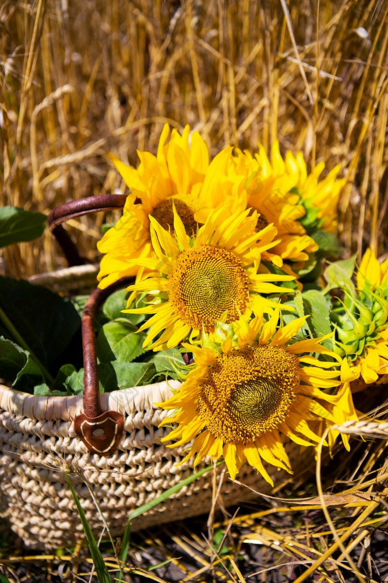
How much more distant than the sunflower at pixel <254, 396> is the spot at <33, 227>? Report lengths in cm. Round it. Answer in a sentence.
Seen from the camera, the spot at <33, 227> lies further off than the sunflower at pixel <254, 396> by about 17 cm.
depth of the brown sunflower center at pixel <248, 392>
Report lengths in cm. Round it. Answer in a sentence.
In this image, the depth of the brown sunflower center at pixel <248, 392> is roughly 54 cm.
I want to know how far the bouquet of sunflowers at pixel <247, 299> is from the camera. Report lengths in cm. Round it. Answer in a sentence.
The camera is separated from the bouquet of sunflowers at pixel <247, 299> by 59 cm.
